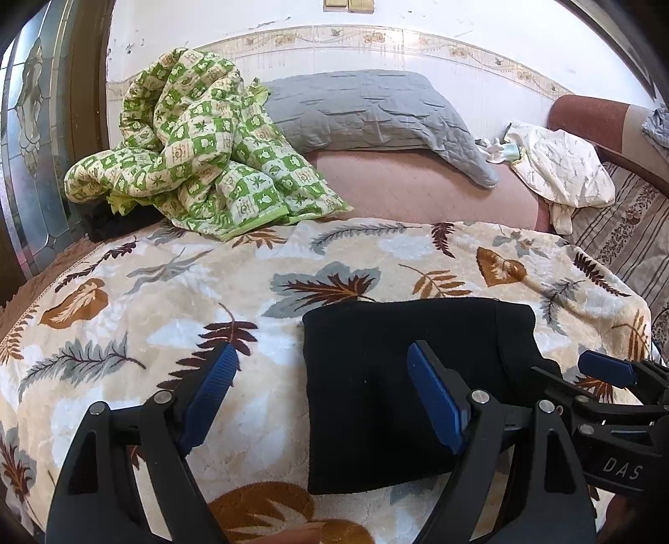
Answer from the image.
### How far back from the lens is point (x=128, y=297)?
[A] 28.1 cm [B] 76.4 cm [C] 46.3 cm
A

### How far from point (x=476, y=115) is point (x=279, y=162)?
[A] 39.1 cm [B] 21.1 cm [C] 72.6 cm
C

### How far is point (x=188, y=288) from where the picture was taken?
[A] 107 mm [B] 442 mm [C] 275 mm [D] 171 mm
C

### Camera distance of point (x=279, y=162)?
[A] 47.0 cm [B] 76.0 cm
A

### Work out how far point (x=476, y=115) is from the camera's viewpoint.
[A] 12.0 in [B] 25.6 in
B

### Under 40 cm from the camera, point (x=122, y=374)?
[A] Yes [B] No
A

